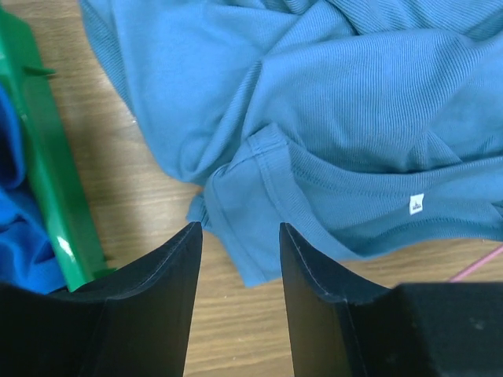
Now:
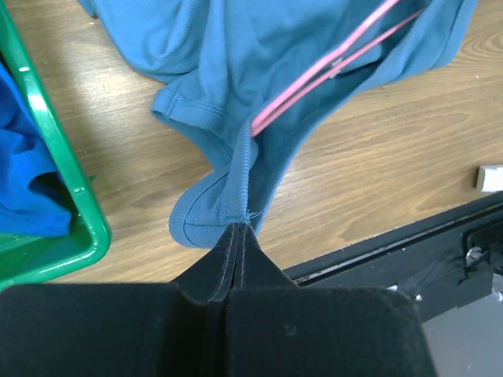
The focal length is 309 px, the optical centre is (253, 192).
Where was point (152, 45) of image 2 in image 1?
[186, 155]
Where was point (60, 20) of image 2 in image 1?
[105, 117]
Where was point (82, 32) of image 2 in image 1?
[125, 129]
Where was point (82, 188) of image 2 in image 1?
hidden
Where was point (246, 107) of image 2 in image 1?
hidden
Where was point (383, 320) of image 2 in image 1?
on the gripper
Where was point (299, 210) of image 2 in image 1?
hidden
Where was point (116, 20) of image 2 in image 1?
[154, 126]
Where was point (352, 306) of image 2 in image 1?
on the gripper
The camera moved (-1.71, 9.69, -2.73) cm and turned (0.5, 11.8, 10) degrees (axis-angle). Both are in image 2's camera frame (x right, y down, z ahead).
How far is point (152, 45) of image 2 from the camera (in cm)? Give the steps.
Same point in image 1: (186, 155)
Lens distortion: small
Without the rotation = (186, 155) rotated by (-0.5, -11.8, -10) degrees = (110, 174)
Parallax in y = 174 − 45 = 129 px
Pixels from centre = 174 − 192 = -18 px
Depth = (focal length × move down − pixels from centre × move ahead) / parallax = (309 × 9.69 − (-18) × (-2.73)) / 129 = (2994.21 − 49.14) / 129 = 2945.07 / 129 = 22.8 cm
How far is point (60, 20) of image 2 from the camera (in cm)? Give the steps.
Same point in image 1: (105, 117)
Lens distortion: small
Without the rotation = (105, 117) rotated by (-0.5, -11.8, -10) degrees = (5, 146)
Parallax in y = 146 − 20 = 126 px
Pixels from centre = 146 − 192 = -46 px
Depth = (focal length × move down − pixels from centre × move ahead) / parallax = (309 × 9.69 − (-46) × (-2.73)) / 126 = (2994.21 − 125.58) / 126 = 2868.63 / 126 = 22.8 cm
